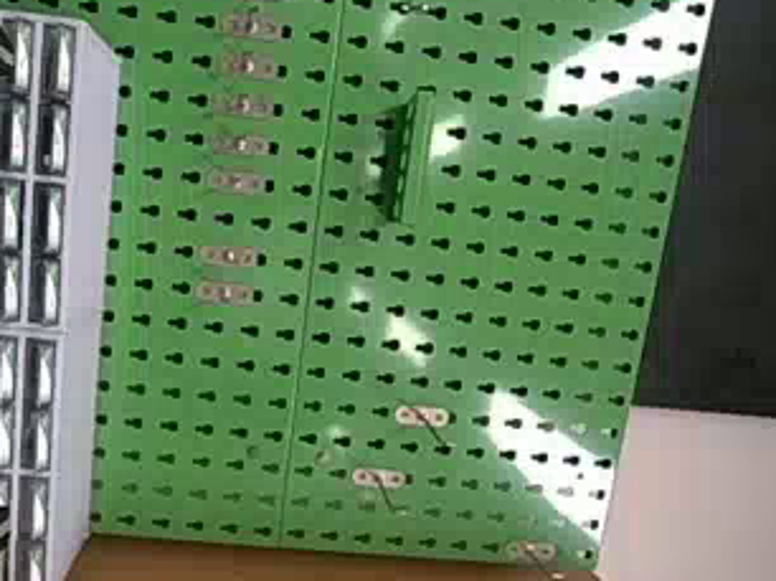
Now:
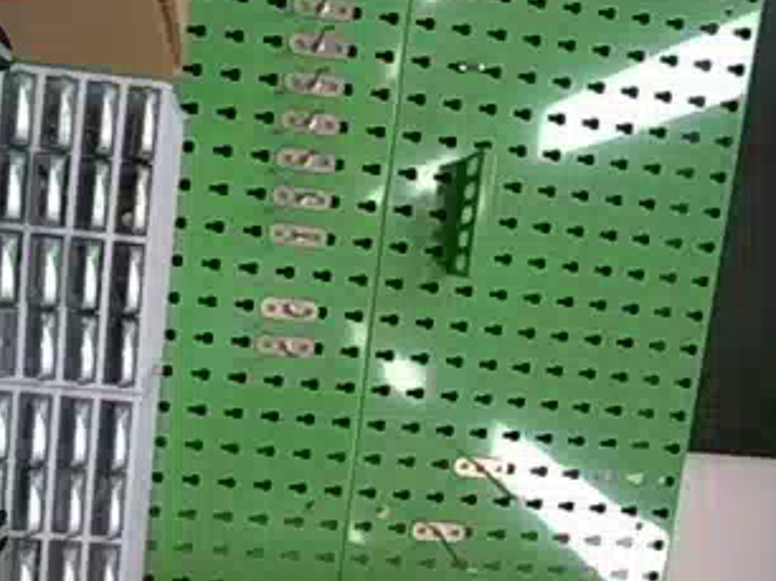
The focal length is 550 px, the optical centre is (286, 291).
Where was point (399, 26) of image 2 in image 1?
out of view
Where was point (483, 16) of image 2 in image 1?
out of view
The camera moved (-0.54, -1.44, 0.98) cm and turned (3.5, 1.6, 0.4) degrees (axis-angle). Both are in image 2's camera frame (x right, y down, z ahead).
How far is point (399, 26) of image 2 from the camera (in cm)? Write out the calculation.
Same point in image 1: out of view, so can't triangulate
Depth ≈ 65.2 cm
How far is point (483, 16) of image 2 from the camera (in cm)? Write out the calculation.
Same point in image 1: out of view, so can't triangulate
Depth ≈ 65.7 cm
